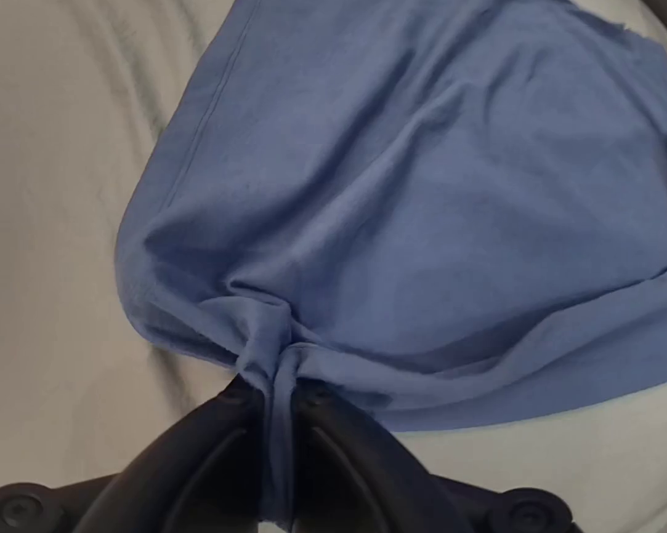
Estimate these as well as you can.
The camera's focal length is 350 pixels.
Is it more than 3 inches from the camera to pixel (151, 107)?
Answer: Yes.
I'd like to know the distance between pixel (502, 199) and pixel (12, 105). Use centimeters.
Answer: 30.8 centimeters.
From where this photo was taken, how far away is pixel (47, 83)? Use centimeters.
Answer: 14.7 centimeters.
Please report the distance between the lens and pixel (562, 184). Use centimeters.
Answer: 20.0 centimeters.
